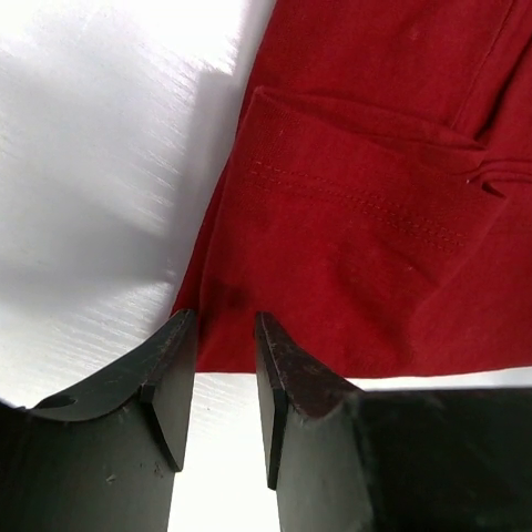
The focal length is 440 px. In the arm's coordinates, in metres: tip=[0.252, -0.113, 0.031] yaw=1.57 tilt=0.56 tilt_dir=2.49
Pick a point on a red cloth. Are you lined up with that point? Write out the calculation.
Red cloth: pixel (401, 205)
Where the gripper would land: (210, 296)
Offset right in the picture ≈ 0.078 m
Offset up in the picture ≈ 0.028 m
Picture right, in the arm's axes = (cos(yaw), sin(yaw)) = (cos(1.57), sin(1.57)) = (0.001, 1.000)
Picture up, in the arm's axes = (-sin(yaw), cos(yaw)) = (-1.000, 0.001)
Move = offset right × picture right + offset up × picture up = 0.078 × (0.001, 1.000) + 0.028 × (-1.000, 0.001) = (-0.028, 0.078) m
Goal = tip + move = (0.252, -0.113) + (-0.028, 0.078) = (0.224, -0.035) m
Distance to move = √((-0.028)² + 0.078²) = 0.083 m
Lined up (within 0.02 m)? 0.083 ≥ 0.02, so no
